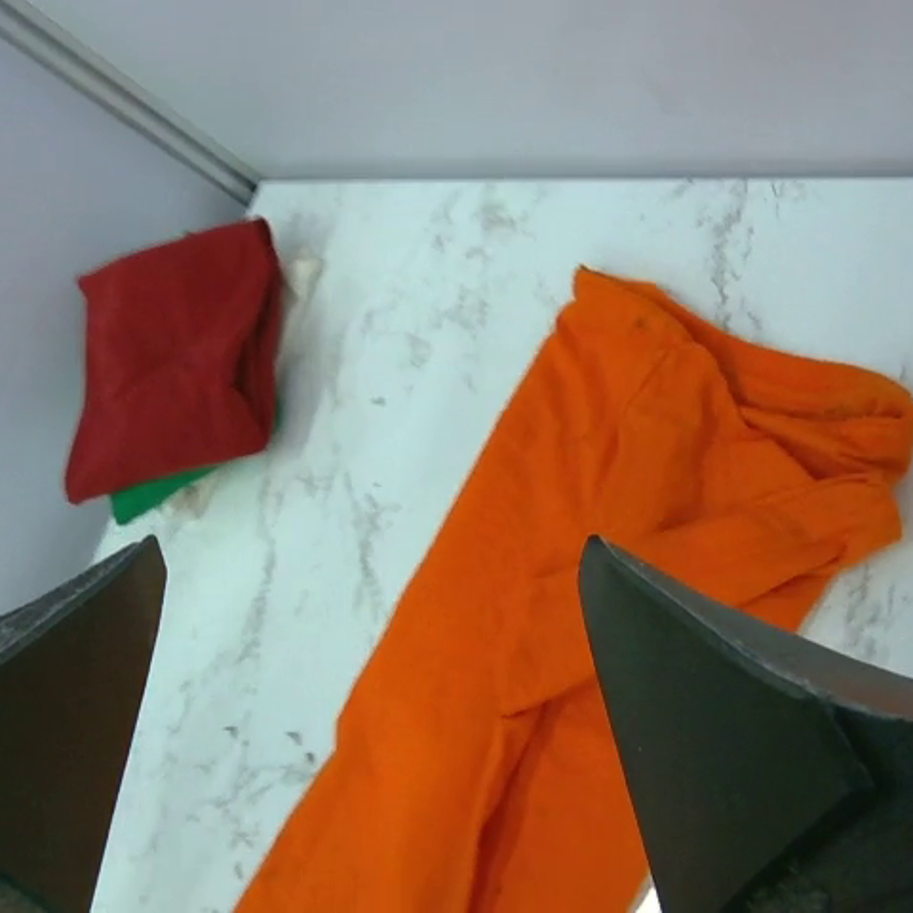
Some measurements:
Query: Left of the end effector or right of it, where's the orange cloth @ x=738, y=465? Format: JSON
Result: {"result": "right"}
